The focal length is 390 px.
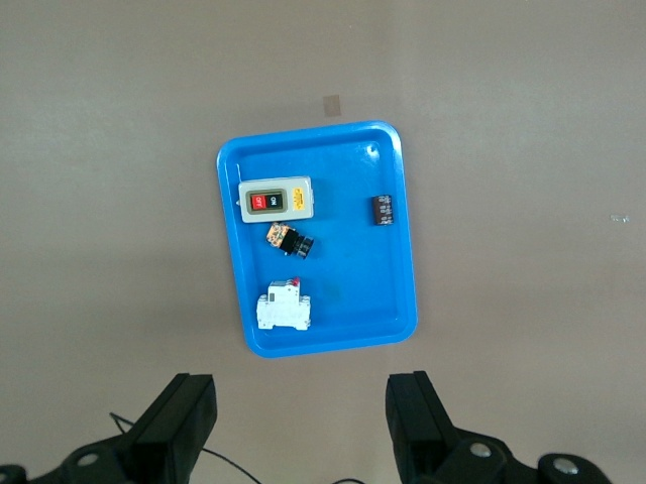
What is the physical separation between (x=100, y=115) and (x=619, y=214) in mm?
799

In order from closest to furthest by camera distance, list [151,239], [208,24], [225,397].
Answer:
[208,24], [151,239], [225,397]

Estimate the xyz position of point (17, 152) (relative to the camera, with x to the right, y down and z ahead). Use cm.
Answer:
(-45.8, -13.9, 57.6)

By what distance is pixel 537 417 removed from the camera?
0.66 meters

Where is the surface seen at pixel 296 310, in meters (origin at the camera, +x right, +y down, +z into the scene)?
(-0.044, 0.095, 0.582)

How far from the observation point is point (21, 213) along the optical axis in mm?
591

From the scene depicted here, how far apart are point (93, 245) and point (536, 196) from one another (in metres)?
0.69

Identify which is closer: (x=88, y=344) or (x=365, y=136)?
(x=365, y=136)

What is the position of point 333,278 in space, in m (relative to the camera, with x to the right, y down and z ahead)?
(0.012, 0.051, 0.613)

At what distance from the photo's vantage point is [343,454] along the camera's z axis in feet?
2.18

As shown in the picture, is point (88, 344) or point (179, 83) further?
point (88, 344)

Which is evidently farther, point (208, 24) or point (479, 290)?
point (479, 290)

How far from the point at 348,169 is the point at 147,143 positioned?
11.81 inches

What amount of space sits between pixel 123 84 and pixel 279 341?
0.45 metres

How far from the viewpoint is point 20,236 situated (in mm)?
597

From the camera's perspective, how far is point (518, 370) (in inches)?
25.29

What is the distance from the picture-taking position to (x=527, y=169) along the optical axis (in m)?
0.59

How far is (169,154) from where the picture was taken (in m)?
0.58

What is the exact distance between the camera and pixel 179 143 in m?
0.58

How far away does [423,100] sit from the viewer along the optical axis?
0.57 metres

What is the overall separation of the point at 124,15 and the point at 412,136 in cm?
44.4

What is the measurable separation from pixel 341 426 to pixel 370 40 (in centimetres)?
60.6

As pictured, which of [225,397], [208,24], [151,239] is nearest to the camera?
[208,24]
